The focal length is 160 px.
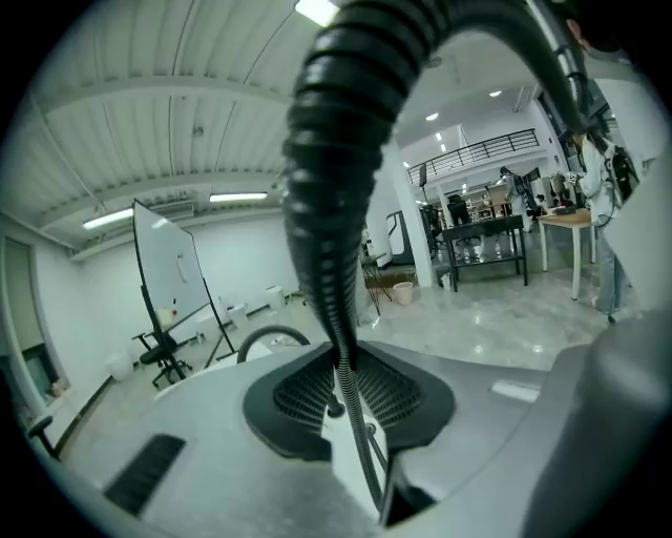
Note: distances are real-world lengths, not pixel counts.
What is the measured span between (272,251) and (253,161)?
2.524 meters

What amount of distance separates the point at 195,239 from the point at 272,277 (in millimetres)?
2192

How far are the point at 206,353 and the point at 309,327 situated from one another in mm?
1883

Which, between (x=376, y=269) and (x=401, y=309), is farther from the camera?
(x=376, y=269)

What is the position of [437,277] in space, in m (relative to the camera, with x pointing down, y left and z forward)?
(0.188, -1.574, 2.368)

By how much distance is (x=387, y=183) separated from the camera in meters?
2.971

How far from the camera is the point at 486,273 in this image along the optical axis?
2083 millimetres

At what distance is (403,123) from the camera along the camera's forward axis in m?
2.333

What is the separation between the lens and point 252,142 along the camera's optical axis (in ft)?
6.066

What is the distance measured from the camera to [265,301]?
3987 millimetres

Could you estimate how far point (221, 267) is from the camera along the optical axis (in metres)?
3.304

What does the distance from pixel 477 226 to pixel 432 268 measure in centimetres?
100.7

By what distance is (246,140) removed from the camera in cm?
175.8

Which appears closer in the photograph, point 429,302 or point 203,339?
point 429,302

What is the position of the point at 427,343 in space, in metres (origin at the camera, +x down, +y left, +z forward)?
(0.687, -0.776, 1.239)

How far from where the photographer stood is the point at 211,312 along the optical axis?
2738 millimetres

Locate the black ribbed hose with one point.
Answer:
[330, 209]

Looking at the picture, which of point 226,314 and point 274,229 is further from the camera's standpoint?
point 274,229
